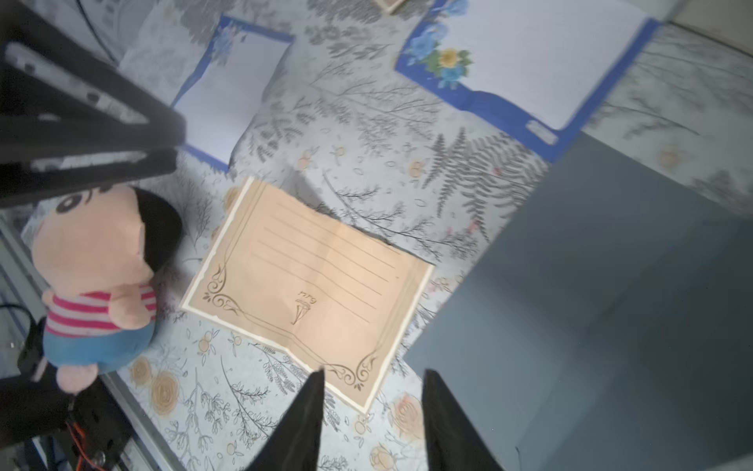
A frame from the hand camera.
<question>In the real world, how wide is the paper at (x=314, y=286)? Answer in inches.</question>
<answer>about 5.0 inches</answer>
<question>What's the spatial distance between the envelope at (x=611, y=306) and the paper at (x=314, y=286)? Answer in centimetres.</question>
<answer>about 23.3 centimetres</answer>
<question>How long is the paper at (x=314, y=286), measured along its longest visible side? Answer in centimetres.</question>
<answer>about 18.1 centimetres</answer>
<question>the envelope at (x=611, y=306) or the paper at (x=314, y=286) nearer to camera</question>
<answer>the envelope</answer>
